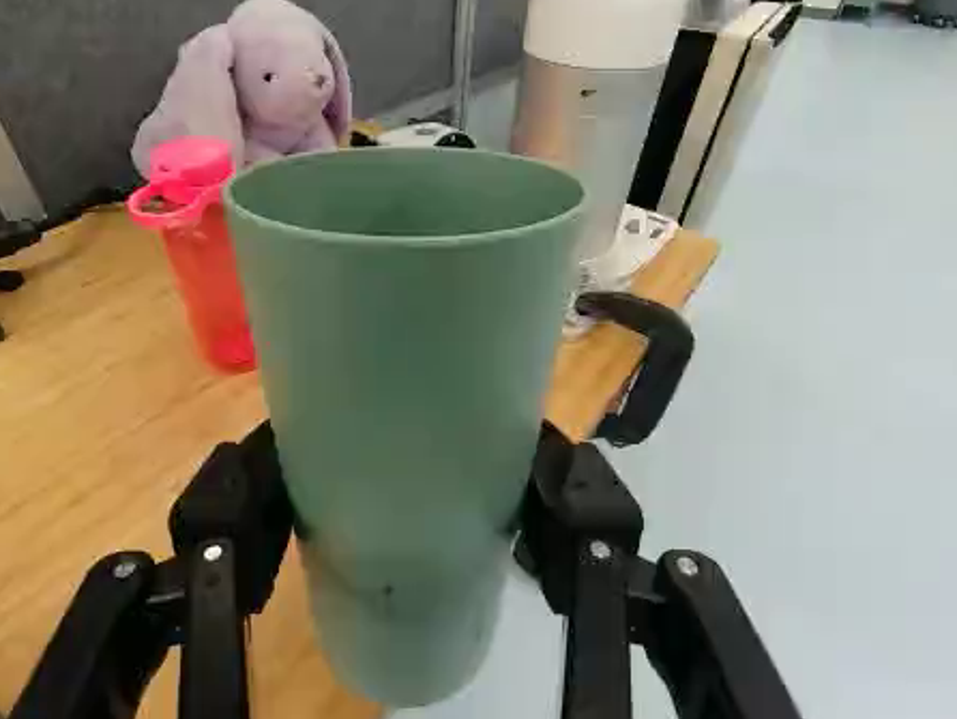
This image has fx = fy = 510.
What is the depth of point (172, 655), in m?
0.263
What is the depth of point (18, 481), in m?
0.331
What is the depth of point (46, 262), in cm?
51.3
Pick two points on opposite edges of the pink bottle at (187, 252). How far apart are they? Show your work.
Physical span ≈ 14.3 cm
Edges: (175, 141), (198, 341)
Apparent span = √((198 - 175)² + (341 - 141)²) = 201 px
